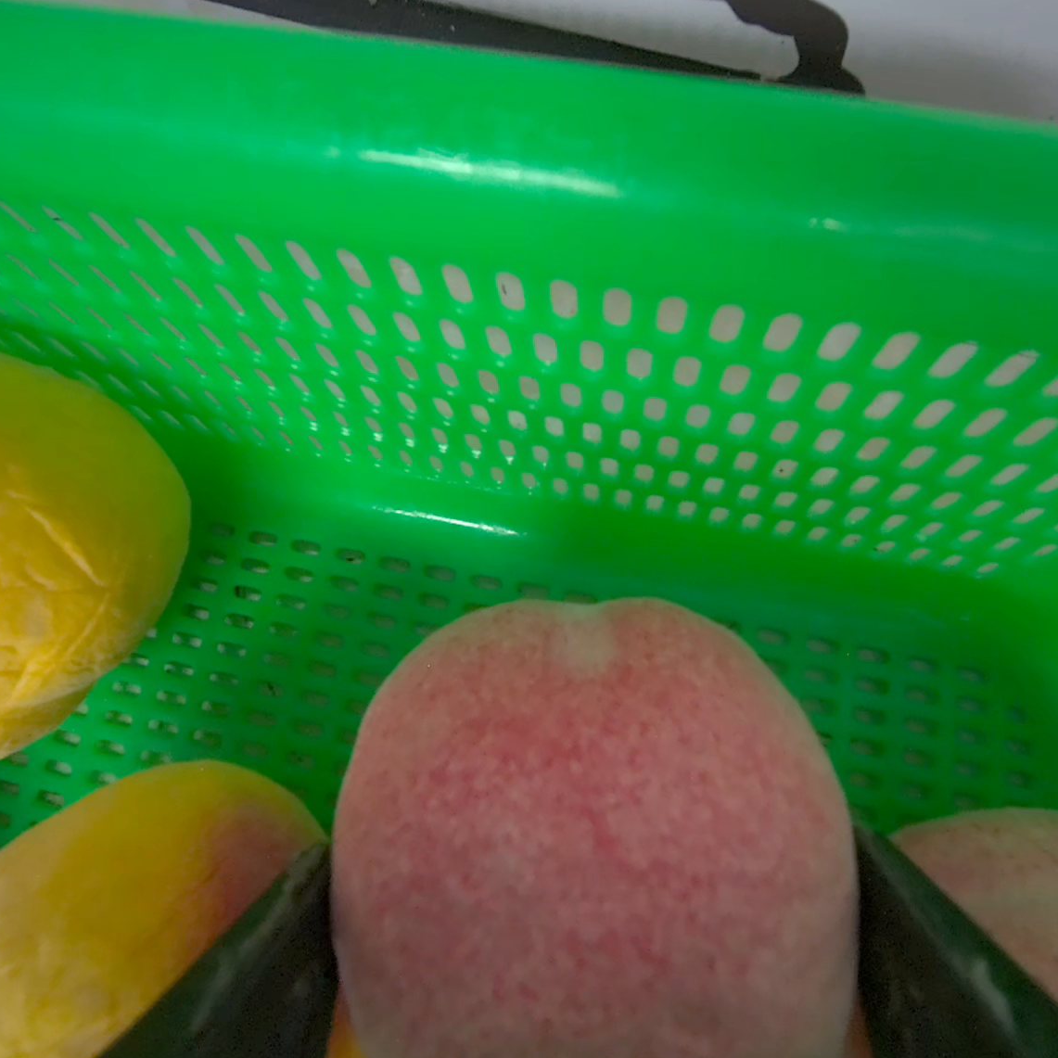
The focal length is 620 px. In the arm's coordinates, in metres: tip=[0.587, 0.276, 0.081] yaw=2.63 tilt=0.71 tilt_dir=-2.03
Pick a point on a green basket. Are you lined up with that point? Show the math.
Green basket: pixel (1042, 417)
Spot straight below the gripper: (597, 878)
Gap right in the image ≈ 0.066 m
Gap up in the image ≈ 0.064 m
Image right, in the arm's axes = (cos(yaw), sin(yaw)) = (cos(2.63), sin(2.63)) = (-0.872, 0.490)
Image up, in the arm's axes = (-sin(yaw), cos(yaw)) = (-0.490, -0.872)
Move = gap right · image right + gap up · image up = 0.066 · (-0.872, 0.490) + 0.064 · (-0.490, -0.872) = (-0.089, -0.023) m
Goal = tip + move = (0.587, 0.276) + (-0.089, -0.023) = (0.498, 0.253) m
Distance to move = √((-0.089)² + (-0.023)²) = 0.092 m
Lined up (within 0.02 m)? 0.092 ≥ 0.02, so no
